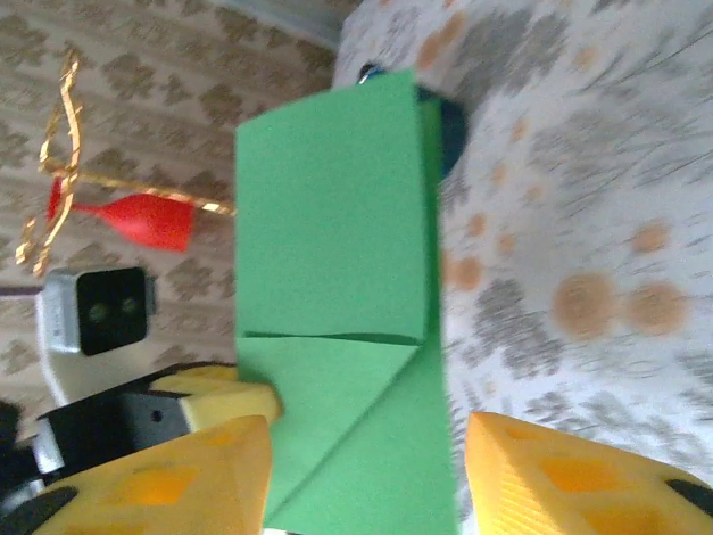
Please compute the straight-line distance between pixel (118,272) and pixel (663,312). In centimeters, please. Looks like 27.8 centimeters.
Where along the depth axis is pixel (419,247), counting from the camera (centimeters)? It's roughly 16.7 centimeters from the lens.
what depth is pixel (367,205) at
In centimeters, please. Depth: 17.5 centimeters.
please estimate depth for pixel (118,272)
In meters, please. I'd estimate 0.227 meters.
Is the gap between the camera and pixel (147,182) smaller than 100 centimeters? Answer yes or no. Yes
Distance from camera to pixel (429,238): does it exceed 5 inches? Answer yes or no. Yes
